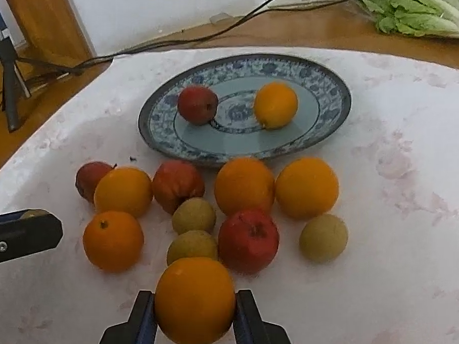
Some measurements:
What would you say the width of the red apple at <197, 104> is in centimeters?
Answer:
approximately 3.2 cm
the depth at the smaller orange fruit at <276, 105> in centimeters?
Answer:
approximately 20.5 cm
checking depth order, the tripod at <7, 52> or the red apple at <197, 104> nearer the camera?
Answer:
the red apple
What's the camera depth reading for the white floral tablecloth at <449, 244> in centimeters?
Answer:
approximately 13.5 cm
